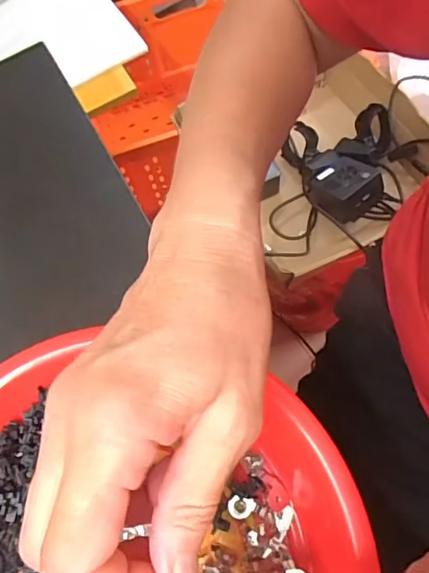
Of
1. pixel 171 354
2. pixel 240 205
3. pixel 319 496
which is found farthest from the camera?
pixel 319 496

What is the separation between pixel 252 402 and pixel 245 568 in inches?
4.50

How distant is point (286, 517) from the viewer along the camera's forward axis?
0.777ft

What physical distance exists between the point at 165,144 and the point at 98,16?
243 mm

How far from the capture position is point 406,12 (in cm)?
22.7

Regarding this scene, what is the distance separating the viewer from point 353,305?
0.46 m

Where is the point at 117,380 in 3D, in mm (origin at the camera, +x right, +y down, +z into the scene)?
(-29, 28, 146)

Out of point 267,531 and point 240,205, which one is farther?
point 267,531

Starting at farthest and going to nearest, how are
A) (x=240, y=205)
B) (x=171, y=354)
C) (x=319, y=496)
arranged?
(x=319, y=496) → (x=240, y=205) → (x=171, y=354)

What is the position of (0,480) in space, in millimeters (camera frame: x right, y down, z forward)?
(-110, 100, 250)

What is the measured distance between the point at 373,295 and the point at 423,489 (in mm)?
165

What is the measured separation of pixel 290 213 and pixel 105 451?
651 millimetres

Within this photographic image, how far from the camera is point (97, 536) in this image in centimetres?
13.9

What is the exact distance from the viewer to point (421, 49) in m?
0.24

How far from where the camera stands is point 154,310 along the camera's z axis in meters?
0.17

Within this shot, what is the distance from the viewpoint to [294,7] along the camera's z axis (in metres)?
0.27

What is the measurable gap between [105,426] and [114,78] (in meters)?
0.68

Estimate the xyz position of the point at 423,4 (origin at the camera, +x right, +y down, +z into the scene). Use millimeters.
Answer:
(92, -124, 219)

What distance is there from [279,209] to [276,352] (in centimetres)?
36.1

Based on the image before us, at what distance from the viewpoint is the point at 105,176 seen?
332 mm

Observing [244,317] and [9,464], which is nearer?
[244,317]

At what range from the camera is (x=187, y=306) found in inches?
6.42
